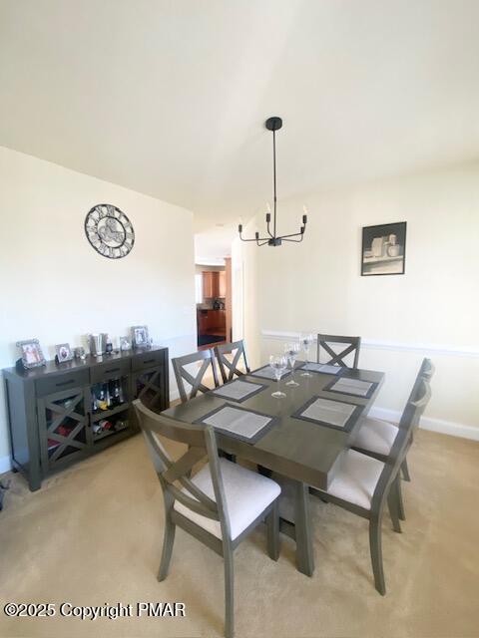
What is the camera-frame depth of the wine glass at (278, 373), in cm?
187.8
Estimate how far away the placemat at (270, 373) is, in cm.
224.2
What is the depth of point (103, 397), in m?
2.521
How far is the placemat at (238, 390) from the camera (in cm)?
190.2
